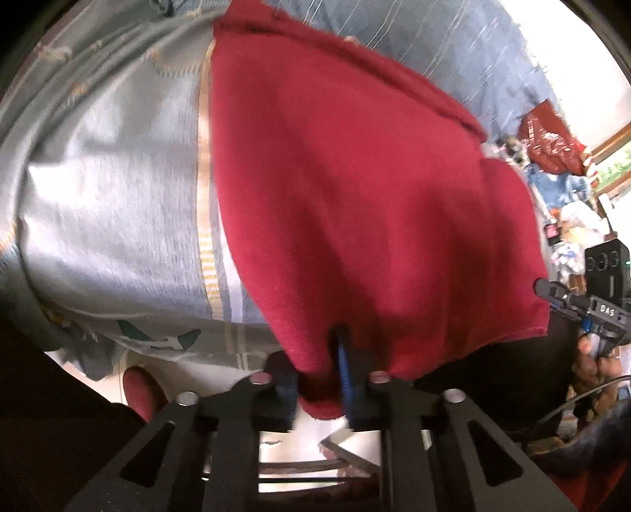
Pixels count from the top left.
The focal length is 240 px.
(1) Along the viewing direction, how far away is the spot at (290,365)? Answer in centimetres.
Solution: approximately 9.2cm
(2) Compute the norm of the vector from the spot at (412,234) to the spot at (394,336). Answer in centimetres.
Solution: approximately 6.0cm
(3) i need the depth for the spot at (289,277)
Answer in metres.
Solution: approximately 0.096m
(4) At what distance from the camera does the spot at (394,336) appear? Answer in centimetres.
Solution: approximately 13.5cm
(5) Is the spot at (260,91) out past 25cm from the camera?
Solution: no
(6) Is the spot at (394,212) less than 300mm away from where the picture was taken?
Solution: yes
